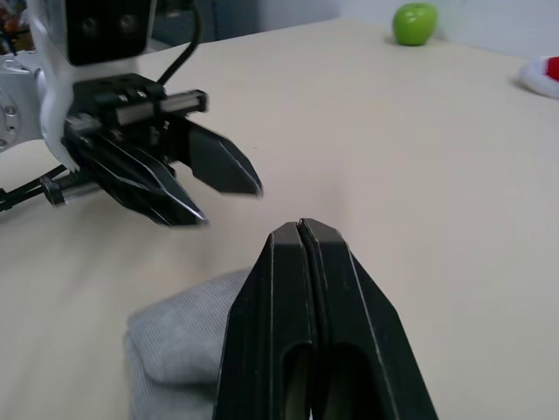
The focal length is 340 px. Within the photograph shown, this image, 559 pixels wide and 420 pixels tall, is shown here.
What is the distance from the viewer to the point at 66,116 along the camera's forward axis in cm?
17.6

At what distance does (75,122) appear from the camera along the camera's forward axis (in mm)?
165

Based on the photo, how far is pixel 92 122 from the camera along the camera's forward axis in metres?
0.166

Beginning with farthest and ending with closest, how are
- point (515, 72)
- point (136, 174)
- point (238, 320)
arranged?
point (515, 72) → point (136, 174) → point (238, 320)

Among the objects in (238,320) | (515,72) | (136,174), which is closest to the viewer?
(238,320)

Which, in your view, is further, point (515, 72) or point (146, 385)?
point (515, 72)

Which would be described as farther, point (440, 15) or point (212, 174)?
point (440, 15)

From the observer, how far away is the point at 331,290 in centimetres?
6.5

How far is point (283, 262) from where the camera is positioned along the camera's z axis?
0.070 meters

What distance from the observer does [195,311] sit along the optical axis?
16.1 centimetres

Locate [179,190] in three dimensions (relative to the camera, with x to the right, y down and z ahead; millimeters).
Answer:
(-42, -7, 143)

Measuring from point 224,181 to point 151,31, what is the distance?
0.086 meters

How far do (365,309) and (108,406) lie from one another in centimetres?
16.1

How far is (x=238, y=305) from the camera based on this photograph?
0.065 metres

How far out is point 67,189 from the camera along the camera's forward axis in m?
0.165

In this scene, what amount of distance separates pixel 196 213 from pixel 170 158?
3.00 inches

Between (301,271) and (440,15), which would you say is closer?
(301,271)

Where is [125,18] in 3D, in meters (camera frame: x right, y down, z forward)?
(-0.074, -0.089, 0.161)

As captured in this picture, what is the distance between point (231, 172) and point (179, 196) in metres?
0.036

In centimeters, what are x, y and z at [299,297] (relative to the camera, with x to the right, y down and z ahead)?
(0.3, 1.7, 6.3)

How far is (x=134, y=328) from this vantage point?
168 millimetres

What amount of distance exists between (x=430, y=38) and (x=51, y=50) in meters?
0.677
